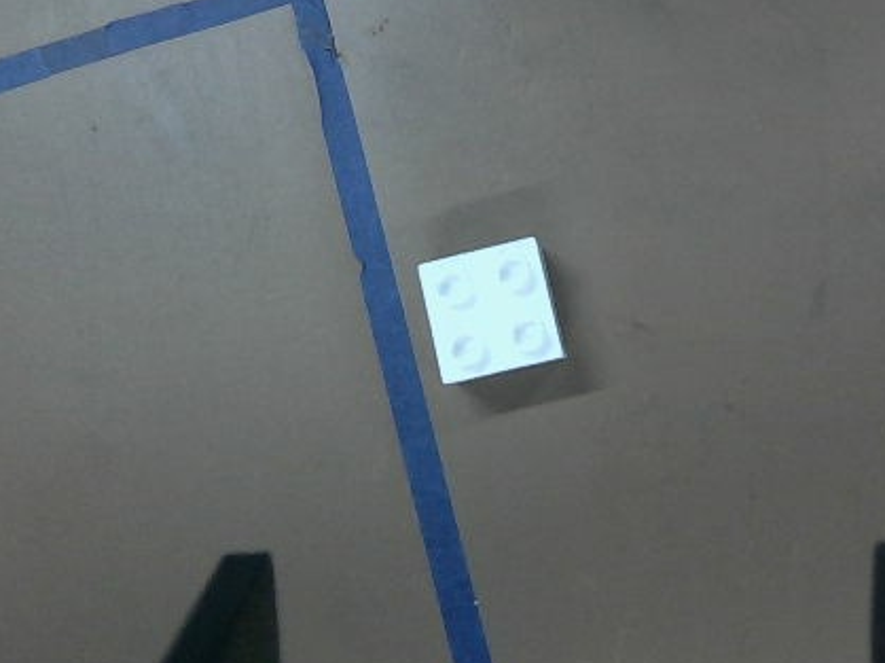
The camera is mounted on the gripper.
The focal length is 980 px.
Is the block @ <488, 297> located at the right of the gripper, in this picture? Nope
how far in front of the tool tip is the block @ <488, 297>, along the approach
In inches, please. Around 3.8 in
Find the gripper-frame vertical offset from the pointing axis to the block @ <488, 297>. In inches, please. 1.1 in up
